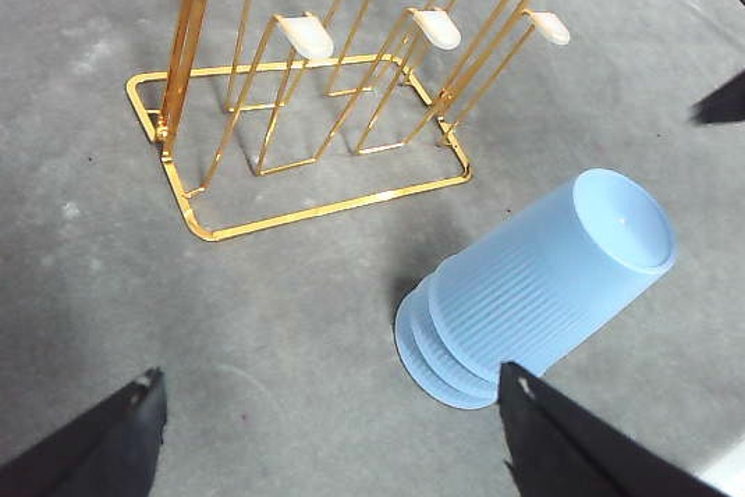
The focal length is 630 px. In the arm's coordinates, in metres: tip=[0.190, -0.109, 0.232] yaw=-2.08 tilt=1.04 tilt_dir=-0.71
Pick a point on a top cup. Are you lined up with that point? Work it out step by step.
Top cup: at (574, 267)
Where the gripper would land if lowered vertically: below the picture
Offset right in the picture ≈ 0.141 m
Offset up in the picture ≈ 0.107 m
Picture right, in the arm's axes = (cos(yaw), sin(yaw)) = (cos(-2.08), sin(-2.08)) = (-0.487, -0.873)
Picture up, in the arm's axes = (-sin(yaw), cos(yaw)) = (0.873, -0.487)
Move = offset right · picture right + offset up · picture up = 0.141 · (-0.487, -0.873) + 0.107 · (0.873, -0.487) = (0.025, -0.175) m
Goal = tip + move = (0.190, -0.109) + (0.025, -0.175) = (0.215, -0.284) m
Length of the move = √(0.025² + (-0.175)²) = 0.177 m
Lined up (within 0.02 m)? 0.177 ≥ 0.02, so no
